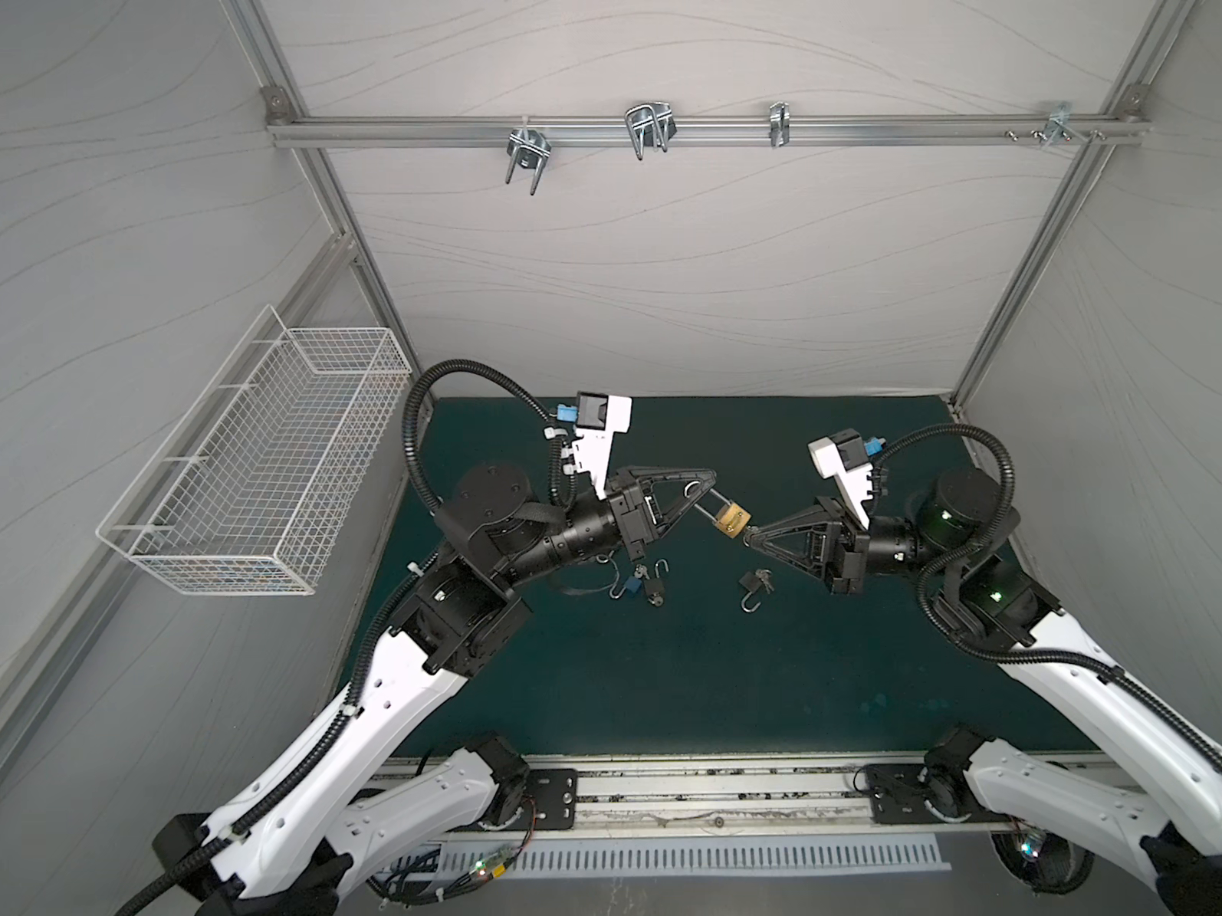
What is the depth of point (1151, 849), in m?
0.461
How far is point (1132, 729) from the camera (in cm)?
43.6
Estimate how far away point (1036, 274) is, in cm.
101.6
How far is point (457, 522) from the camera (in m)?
0.409
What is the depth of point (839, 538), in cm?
53.7
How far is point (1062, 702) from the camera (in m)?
0.476
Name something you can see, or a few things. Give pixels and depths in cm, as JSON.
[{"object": "aluminium base rail", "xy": [766, 796], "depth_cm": 77.0}, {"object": "dark padlock", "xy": [655, 595], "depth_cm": 94.2}]
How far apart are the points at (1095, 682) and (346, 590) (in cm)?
103.7
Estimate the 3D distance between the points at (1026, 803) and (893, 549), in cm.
31.6
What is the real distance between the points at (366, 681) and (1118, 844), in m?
0.652
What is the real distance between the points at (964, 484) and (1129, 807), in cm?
32.9
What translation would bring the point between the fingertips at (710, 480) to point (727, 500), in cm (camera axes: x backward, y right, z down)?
-1.1, 1.8, 2.1
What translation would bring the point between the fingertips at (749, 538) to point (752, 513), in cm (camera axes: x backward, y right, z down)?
1.5, 0.1, -2.6
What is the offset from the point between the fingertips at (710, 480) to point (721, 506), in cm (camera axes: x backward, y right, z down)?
-1.4, 1.2, 2.6
